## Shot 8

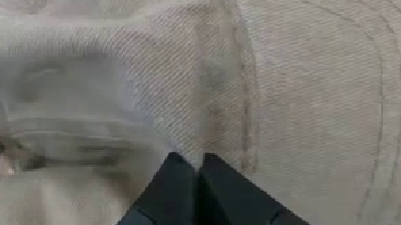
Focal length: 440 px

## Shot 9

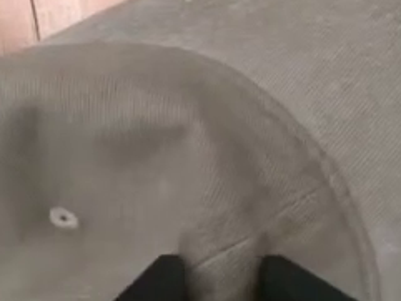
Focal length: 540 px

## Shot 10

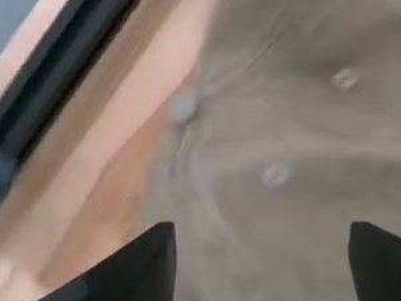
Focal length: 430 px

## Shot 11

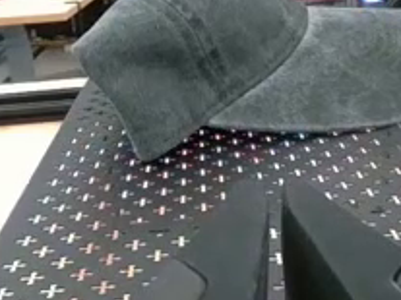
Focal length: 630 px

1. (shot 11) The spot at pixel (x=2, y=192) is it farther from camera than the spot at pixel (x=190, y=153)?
Yes
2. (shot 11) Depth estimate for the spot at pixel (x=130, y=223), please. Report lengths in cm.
24.0 centimeters
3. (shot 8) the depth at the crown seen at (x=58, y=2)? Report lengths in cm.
11.3 centimeters
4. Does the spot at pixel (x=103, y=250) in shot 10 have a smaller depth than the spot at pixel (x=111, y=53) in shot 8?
No
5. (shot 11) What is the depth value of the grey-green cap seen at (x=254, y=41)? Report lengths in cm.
30.6 centimeters
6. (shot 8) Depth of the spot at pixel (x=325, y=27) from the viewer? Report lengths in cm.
12.7 centimeters
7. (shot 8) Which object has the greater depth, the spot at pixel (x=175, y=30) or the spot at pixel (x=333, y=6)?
The spot at pixel (x=333, y=6)
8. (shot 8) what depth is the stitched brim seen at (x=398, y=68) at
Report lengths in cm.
13.2 centimeters
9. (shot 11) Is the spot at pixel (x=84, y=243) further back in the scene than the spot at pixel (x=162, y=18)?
No
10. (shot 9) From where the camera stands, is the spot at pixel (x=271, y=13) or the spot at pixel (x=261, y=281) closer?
The spot at pixel (x=261, y=281)
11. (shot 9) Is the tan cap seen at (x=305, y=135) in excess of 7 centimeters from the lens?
Yes
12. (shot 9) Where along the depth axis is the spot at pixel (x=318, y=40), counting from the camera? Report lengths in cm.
13.0 centimeters
